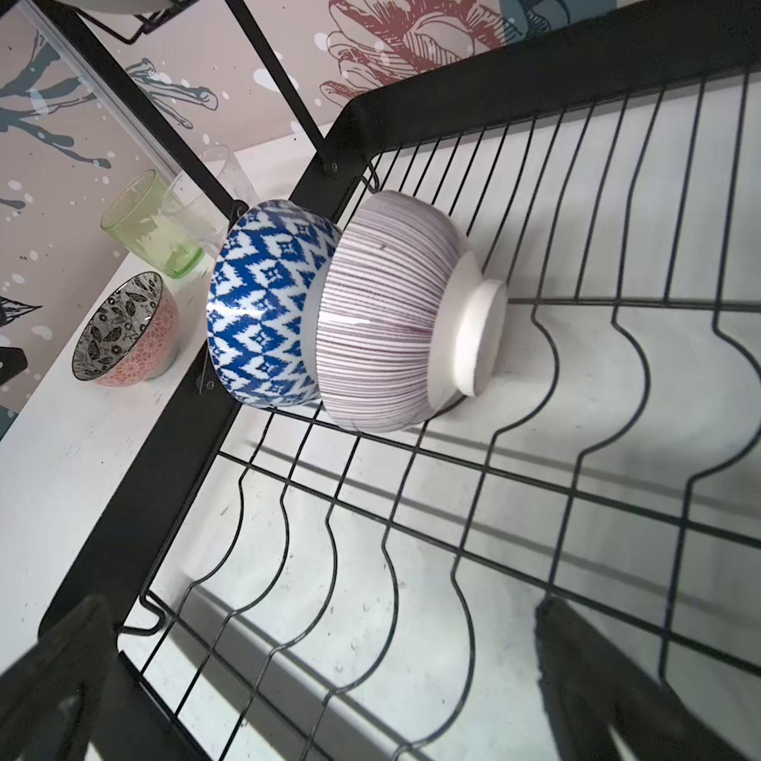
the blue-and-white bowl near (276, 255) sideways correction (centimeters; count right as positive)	-2.0
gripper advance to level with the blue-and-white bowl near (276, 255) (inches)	6.0
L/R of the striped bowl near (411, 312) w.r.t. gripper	right
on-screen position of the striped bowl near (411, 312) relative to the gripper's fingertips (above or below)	above
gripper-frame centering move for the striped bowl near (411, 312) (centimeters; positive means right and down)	3.7, -3.2
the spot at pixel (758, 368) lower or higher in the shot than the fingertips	higher
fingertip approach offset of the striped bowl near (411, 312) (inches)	3.9
